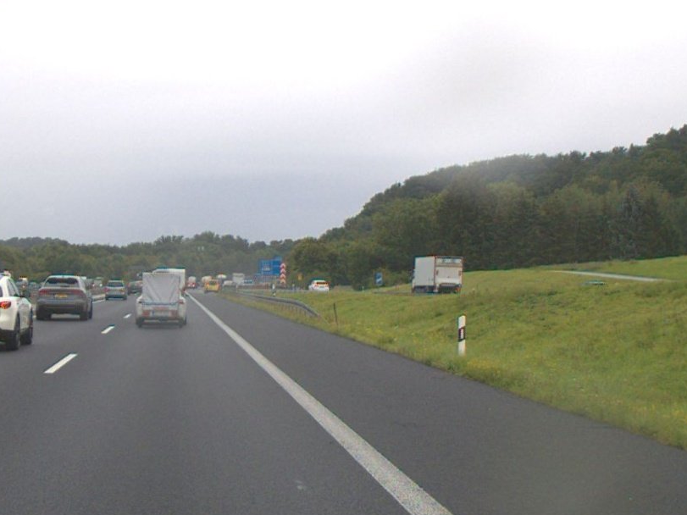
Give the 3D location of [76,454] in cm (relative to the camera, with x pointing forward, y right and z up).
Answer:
(1202, -238, -168)

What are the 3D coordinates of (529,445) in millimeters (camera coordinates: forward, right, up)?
(13455, 1788, -1737)

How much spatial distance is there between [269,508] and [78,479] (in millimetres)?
2033

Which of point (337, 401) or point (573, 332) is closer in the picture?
point (337, 401)

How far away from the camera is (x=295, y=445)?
13.1m

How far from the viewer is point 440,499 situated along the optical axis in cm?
993

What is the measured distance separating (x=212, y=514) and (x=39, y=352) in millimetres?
20527

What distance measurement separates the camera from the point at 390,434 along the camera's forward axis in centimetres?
1441

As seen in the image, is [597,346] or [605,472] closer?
[605,472]

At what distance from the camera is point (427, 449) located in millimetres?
12920

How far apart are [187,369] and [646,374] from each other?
7.99m

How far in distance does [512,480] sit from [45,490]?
3.67 metres

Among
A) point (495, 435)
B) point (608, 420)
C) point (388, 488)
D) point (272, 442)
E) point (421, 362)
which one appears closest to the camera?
point (388, 488)

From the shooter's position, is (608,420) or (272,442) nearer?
(272,442)

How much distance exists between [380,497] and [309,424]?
5.49 metres

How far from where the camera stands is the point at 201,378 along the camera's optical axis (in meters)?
21.9

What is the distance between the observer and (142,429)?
47.0 ft

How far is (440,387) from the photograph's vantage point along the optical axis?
20550 mm

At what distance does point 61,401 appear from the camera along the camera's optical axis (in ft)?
57.2

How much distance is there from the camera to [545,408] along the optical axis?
17554mm

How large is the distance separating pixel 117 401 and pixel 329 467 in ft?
21.2

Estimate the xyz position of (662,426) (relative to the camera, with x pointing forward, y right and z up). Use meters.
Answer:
(15.38, 3.47, -1.77)

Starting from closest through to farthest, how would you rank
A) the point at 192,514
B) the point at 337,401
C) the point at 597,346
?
the point at 192,514
the point at 337,401
the point at 597,346
